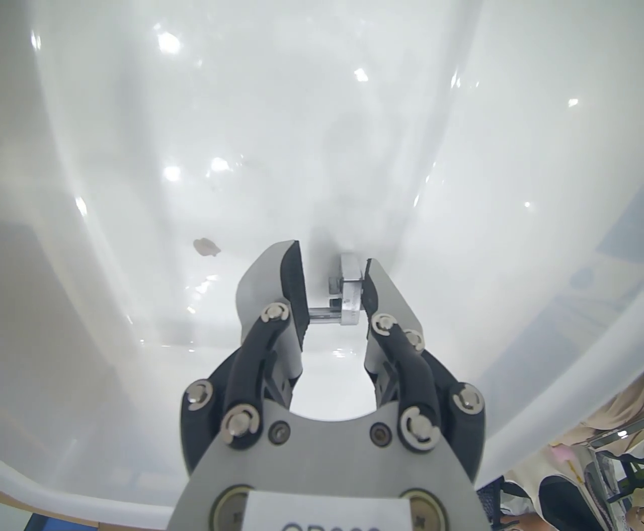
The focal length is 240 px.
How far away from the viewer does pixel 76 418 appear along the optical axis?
0.148 meters

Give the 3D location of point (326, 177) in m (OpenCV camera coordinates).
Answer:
(0.005, -0.042, 0.112)

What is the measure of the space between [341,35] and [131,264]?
5.85 inches

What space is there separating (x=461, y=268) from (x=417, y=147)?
80 mm

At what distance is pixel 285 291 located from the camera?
103 millimetres

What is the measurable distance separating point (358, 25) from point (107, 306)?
19.6cm

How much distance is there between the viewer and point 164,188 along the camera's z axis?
11.0cm

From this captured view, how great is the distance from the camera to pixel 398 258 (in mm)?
140

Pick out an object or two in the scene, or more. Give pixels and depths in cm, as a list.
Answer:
- white bin (151,126): 9.5 cm

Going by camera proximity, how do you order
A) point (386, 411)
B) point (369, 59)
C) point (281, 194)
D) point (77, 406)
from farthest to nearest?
1. point (77, 406)
2. point (281, 194)
3. point (369, 59)
4. point (386, 411)

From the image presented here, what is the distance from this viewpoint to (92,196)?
0.109 m

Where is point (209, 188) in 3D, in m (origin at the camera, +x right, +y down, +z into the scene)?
(-0.050, -0.037, 0.111)

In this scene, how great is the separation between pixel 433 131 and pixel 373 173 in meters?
0.031

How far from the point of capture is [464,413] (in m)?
0.069

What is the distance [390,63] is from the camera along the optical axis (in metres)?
0.088

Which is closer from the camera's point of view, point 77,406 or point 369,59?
point 369,59

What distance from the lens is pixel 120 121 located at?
9.3 cm

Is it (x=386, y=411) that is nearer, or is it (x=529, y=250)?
(x=386, y=411)
